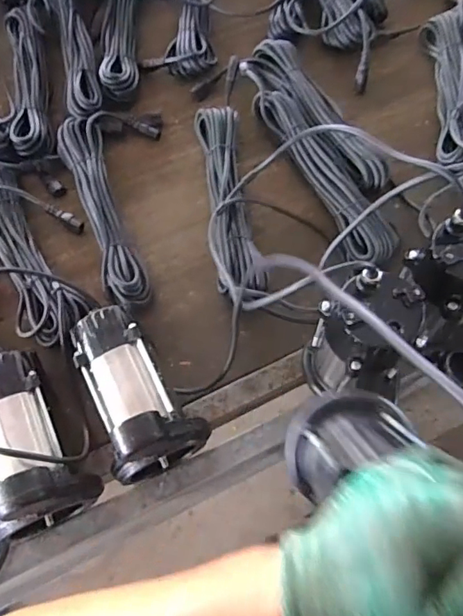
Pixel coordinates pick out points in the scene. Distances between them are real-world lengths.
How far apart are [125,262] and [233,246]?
15.5 cm

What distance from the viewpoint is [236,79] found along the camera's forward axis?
85.4 cm

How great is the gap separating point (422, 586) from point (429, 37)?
95.7 cm

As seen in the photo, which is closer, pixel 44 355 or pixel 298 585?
pixel 298 585

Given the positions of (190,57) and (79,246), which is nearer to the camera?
(79,246)

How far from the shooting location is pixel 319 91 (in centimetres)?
83.6

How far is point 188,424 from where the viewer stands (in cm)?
54.3

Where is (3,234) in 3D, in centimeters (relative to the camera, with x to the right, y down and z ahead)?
(-33.6, -10.8, 72.7)

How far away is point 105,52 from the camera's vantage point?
2.903 ft

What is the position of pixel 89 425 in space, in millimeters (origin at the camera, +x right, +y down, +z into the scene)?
(-181, 150, 630)

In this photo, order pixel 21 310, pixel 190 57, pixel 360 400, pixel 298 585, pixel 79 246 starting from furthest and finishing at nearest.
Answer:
1. pixel 190 57
2. pixel 79 246
3. pixel 21 310
4. pixel 360 400
5. pixel 298 585

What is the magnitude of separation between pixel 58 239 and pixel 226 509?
0.856 metres

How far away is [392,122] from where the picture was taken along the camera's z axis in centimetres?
84.7

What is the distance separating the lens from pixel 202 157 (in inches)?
31.93

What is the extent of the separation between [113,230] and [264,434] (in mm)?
363

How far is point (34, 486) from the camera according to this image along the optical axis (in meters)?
0.480

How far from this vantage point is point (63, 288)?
68.2 cm

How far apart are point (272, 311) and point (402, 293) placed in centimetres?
21.2

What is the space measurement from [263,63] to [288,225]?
1.056 feet

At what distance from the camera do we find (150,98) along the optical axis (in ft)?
2.857

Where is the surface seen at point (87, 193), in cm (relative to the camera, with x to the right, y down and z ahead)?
(-21.7, -17.3, 74.5)

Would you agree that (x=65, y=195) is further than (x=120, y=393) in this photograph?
Yes

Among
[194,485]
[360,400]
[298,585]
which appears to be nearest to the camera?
[298,585]
